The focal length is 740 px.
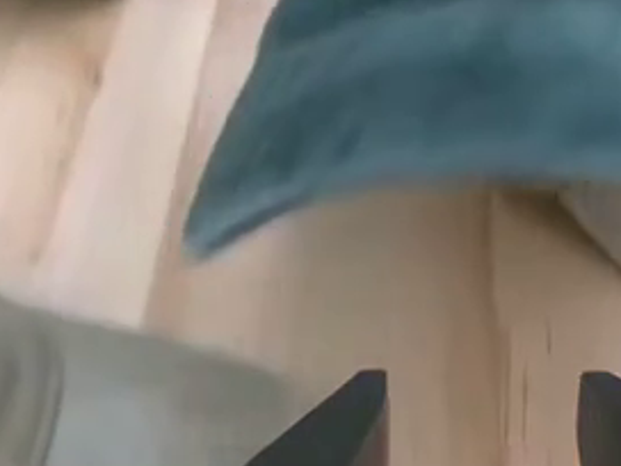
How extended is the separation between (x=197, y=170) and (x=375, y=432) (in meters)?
0.273

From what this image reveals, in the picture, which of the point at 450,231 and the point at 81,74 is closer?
the point at 450,231

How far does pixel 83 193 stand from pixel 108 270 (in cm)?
4.3

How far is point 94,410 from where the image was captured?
232 mm

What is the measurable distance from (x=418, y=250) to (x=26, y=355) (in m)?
0.153

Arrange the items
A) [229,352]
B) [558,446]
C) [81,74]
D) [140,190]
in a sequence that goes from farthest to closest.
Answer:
[81,74]
[140,190]
[229,352]
[558,446]

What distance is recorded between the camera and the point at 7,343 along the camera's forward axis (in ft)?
0.784

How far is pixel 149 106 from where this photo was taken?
1.209 feet

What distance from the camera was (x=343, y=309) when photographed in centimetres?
29.8

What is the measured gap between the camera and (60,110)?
0.371 meters

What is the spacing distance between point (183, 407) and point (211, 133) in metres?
0.157

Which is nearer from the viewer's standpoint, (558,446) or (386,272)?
(558,446)

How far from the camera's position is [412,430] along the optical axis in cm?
26.7

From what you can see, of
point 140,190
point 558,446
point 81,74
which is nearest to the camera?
point 558,446

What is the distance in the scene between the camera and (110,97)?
0.374 meters

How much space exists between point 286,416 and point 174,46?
218mm

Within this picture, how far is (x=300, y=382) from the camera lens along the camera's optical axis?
28.2 centimetres

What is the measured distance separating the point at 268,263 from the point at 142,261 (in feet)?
0.168

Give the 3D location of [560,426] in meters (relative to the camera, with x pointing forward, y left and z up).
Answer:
(0.263, -0.093, -0.072)

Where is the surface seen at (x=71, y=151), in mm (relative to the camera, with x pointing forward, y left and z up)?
(356, 105, 36)

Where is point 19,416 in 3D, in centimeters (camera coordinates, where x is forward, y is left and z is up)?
(22.3, 8.2, -5.3)

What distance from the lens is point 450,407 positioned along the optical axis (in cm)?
27.1
